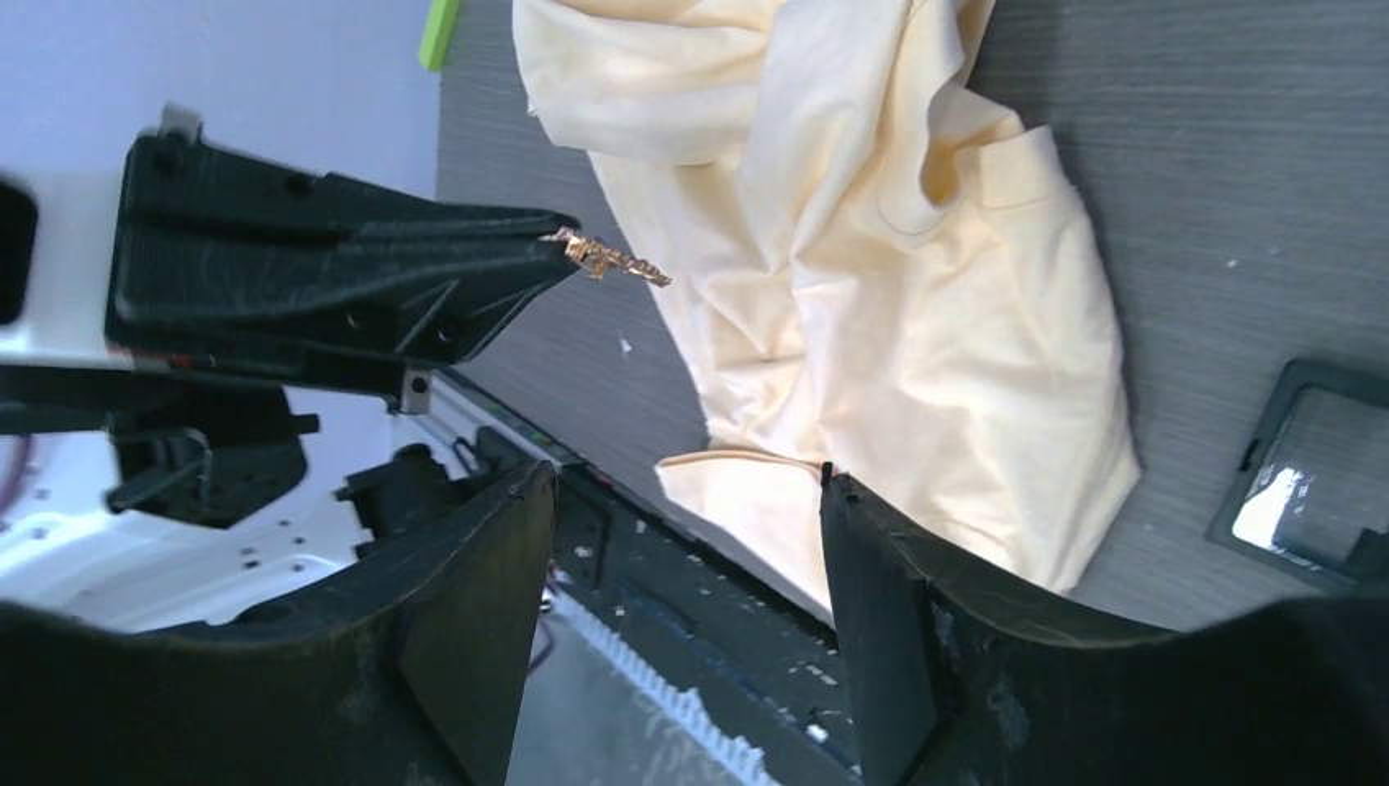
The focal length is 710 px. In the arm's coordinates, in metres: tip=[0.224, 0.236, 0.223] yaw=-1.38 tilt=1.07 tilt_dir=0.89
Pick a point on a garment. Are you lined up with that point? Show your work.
Garment: pixel (850, 205)
Where the gripper would land if lowered vertically: (1067, 393)
Error right in the picture ≈ -0.072 m
Error up in the picture ≈ 0.073 m
Picture right, in the arm's axes = (cos(yaw), sin(yaw)) = (cos(-1.38), sin(-1.38)) = (0.190, -0.982)
Picture up, in the arm's axes = (-sin(yaw), cos(yaw)) = (0.982, 0.190)
Move = error right × picture right + error up × picture up = -0.072 × (0.190, -0.982) + 0.073 × (0.982, 0.190) = (0.058, 0.085) m
New position = tip + move = (0.224, 0.236) + (0.058, 0.085) = (0.282, 0.321) m
Length of the move = √(0.058² + 0.085²) = 0.103 m
Lined up (within 0.02 m)? 0.103 ≥ 0.02, so no
